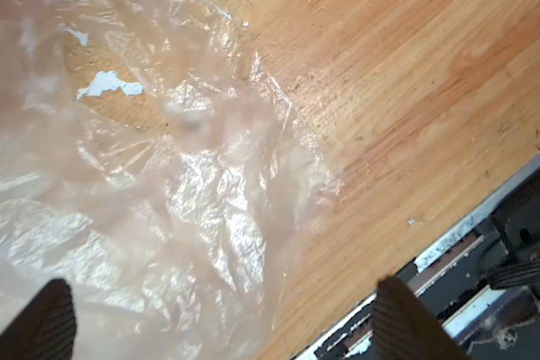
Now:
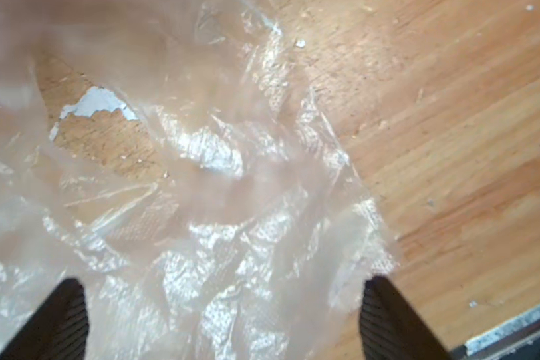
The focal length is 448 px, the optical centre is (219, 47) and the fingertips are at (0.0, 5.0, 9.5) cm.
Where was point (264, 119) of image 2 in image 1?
[227, 77]
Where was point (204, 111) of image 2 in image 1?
[182, 70]
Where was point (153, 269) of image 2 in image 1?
[158, 190]
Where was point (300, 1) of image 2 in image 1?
out of view
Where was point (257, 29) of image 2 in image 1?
[213, 14]
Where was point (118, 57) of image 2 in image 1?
[117, 40]
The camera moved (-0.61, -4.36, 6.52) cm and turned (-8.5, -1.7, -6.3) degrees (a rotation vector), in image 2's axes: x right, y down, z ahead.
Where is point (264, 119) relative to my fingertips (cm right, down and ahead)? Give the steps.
Match in image 1: (227, 77)
Lens distortion: small
Corrected for the turn = (227, 77) rotated by (8.5, 1.7, 6.3) degrees = (241, 12)
Disparity in y = 12 − 119 = -107 px
Pixels from centre = 12 − 47 = -35 px
Depth = (focal length × move down − pixels from centre × move ahead) / disparity = (448 × (-4.36) − (-35) × 6.52) / (-107) = (-1953.28 − (-228.2)) / (-107) = -1725.08 / (-107) = 16.1 cm
Right of the camera ≈ 1.6 cm
Down from the camera ≈ 2.4 cm
From the fingertips = (right, down, depth) − fingertips = (1.6, 2.4, 16.1) − (0.0, 5.0, 9.5) = (1.6, -2.6, 6.6) cm
Between the fingers? no
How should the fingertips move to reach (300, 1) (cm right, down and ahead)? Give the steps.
Match in image 1: out of view, so can't triangulate
Depth by eye ≈ 15.4 cm
Right of the camera = (x − centre x) × depth / focal length = (300 − 219) × 15.4 / 448 = 2.8 cm
Down from the camera = (y − centre y) × depth / focal length = (1 − 47) × 15.4 / 448 = -1.6 cm
From the fingertips = (right, down, depth) − fingertips = (2.8, -1.6, 15.4) − (0.0, 5.0, 9.5) = (2.8, -6.6, 5.9) cm
Between the fingers? no
